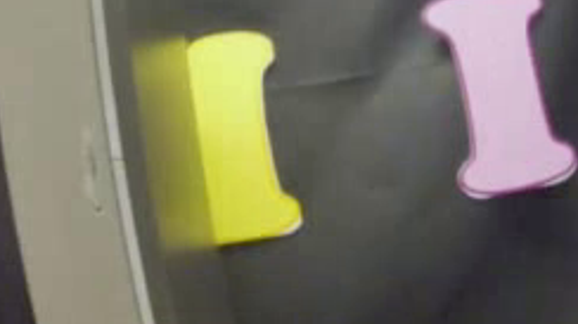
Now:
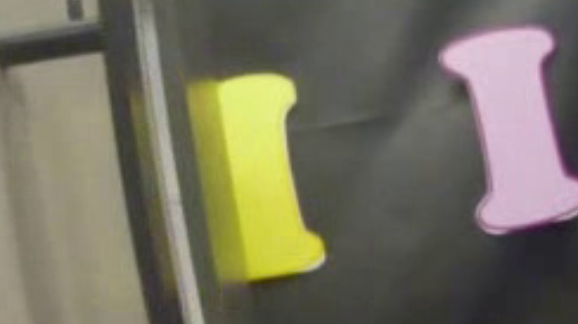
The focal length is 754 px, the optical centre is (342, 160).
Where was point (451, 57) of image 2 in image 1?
[433, 16]
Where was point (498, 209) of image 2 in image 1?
[481, 173]
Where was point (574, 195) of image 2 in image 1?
[561, 159]
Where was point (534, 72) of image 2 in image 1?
[520, 32]
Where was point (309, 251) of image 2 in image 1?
[283, 215]
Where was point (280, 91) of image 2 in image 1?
[257, 49]
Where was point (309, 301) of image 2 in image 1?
[282, 268]
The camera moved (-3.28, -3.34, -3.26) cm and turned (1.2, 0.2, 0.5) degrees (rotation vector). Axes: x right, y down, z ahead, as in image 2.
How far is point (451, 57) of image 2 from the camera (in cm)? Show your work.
Match in image 1: (433, 16)
Lens distortion: too large to triangulate
Depth ≈ 95.4 cm
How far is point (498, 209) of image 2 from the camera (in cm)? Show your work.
Match in image 1: (481, 173)
Lens distortion: too large to triangulate
Depth ≈ 94.7 cm
